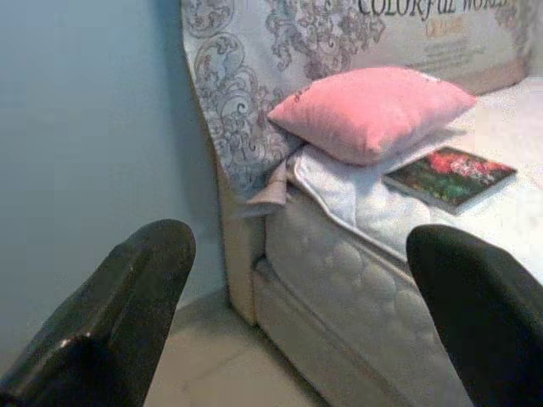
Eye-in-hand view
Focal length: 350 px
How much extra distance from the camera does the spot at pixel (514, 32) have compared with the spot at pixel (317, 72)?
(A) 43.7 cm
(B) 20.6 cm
A
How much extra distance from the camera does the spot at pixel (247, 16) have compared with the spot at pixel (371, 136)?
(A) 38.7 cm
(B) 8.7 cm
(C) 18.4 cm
B
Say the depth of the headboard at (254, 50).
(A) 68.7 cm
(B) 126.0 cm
A
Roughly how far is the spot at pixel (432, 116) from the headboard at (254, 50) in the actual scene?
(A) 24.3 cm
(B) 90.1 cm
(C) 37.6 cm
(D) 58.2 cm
C
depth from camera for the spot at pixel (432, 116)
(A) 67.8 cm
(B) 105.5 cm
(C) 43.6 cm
A
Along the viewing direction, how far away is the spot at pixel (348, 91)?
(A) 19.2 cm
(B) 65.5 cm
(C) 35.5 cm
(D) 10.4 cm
B
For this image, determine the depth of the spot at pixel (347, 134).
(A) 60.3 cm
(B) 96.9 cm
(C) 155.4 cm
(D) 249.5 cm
A
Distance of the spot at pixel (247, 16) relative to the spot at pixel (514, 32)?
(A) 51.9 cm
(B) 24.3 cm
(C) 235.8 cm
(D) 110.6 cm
D
